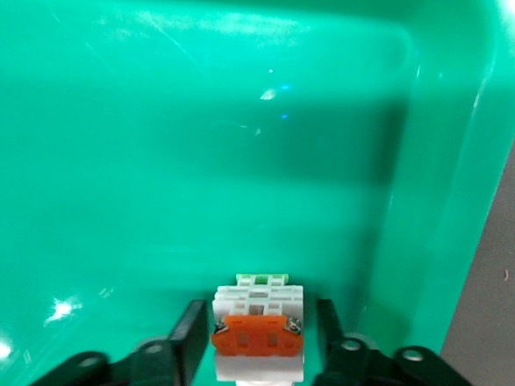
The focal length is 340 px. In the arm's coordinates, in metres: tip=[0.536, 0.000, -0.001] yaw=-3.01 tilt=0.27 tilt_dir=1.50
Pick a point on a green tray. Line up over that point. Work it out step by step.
Green tray: pixel (197, 138)
Where the gripper would land: (262, 332)
Gap right in the picture ≈ -0.022 m
Gap up in the picture ≈ 0.094 m
Picture right, in the arm's axes = (cos(yaw), sin(yaw)) = (cos(-3.01), sin(-3.01)) = (-0.991, -0.131)
Picture up, in the arm's axes = (-sin(yaw), cos(yaw)) = (0.131, -0.991)
Move = gap right × picture right + gap up × picture up = -0.022 × (-0.991, -0.131) + 0.094 × (0.131, -0.991) = (0.034, -0.090) m
Goal = tip + move = (0.536, 0.000) + (0.034, -0.090) = (0.570, -0.090) m
Length of the move = √(0.034² + (-0.090)²) = 0.096 m
Lined up already (within 0.02 m)? 0.096 ≥ 0.02, so no
